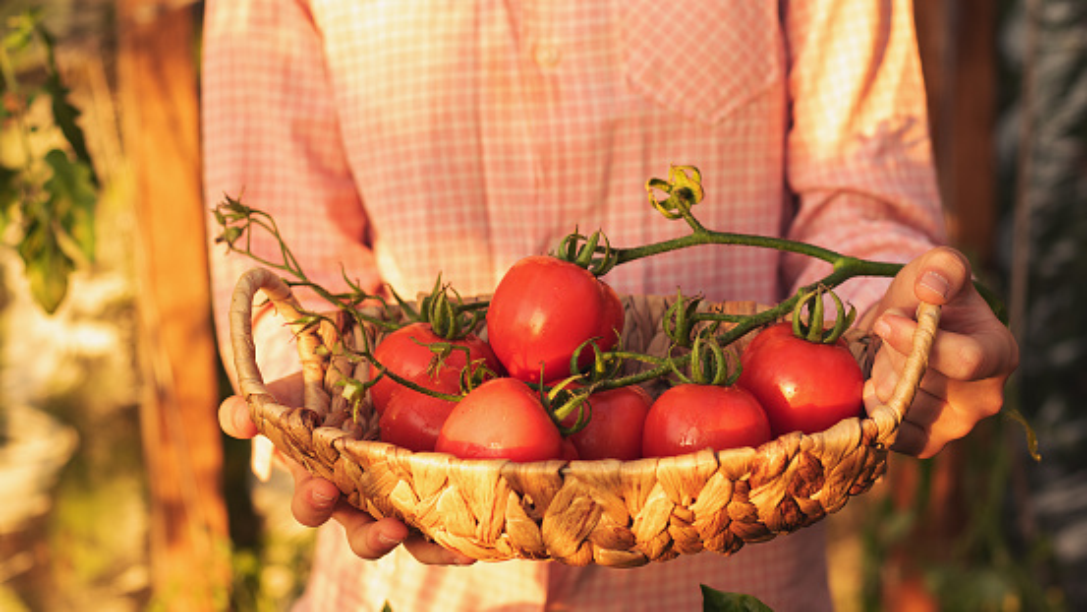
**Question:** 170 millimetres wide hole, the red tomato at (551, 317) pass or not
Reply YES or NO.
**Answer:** YES.

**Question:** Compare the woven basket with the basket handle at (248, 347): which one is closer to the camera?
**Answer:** The woven basket.

